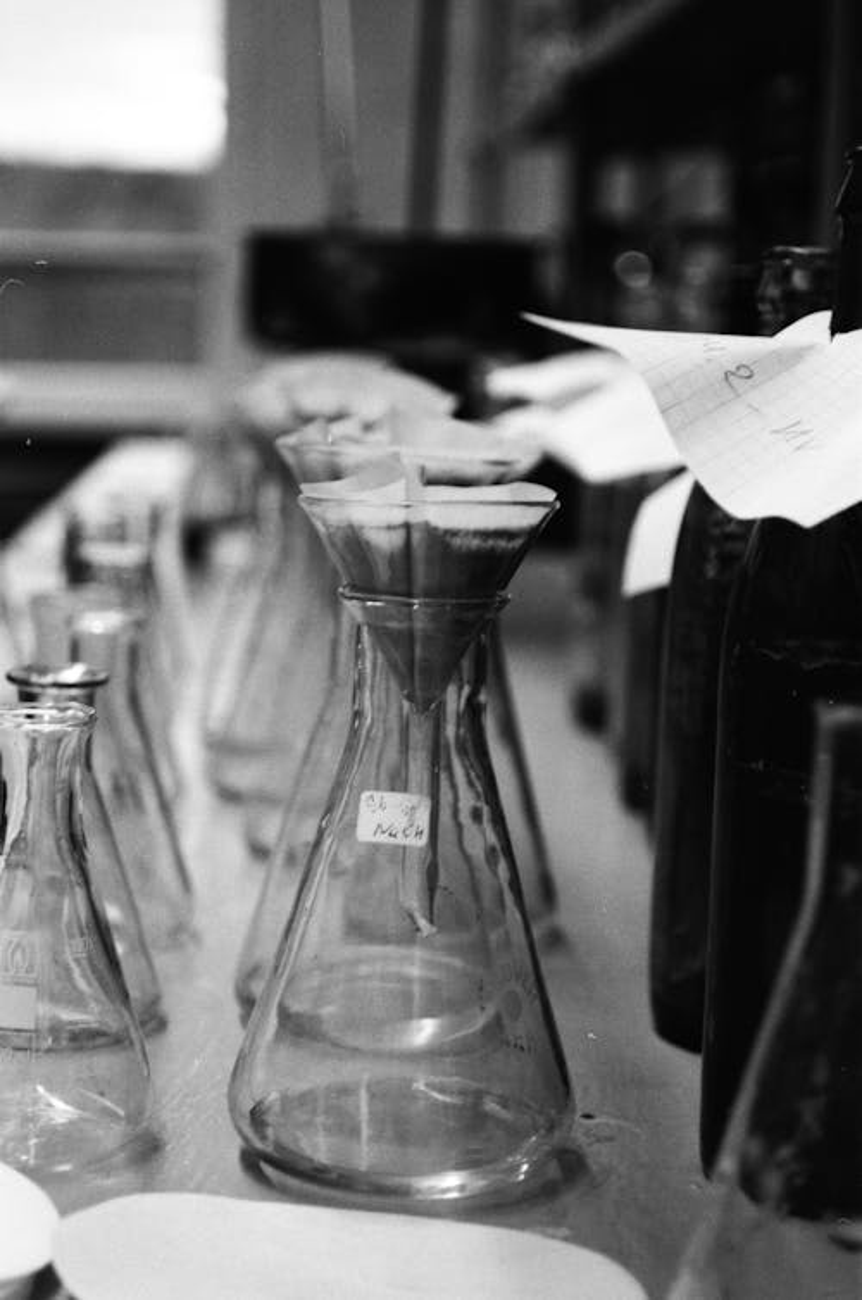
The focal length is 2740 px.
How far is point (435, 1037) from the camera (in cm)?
80.8
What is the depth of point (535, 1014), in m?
0.823
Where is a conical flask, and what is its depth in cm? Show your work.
Position in the image: (411, 925)
Opposite edges: (395, 1199), (437, 516)
Size in pixels = sqrt((437 - 395)^2 + (1199 - 516)^2) = 684 px
Real size ≈ 20.3 cm
Distance from the camera = focal length * real size / size in pixels = 2740 * 20.3 / 684 = 81.3 cm
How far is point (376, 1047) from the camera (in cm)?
81.5
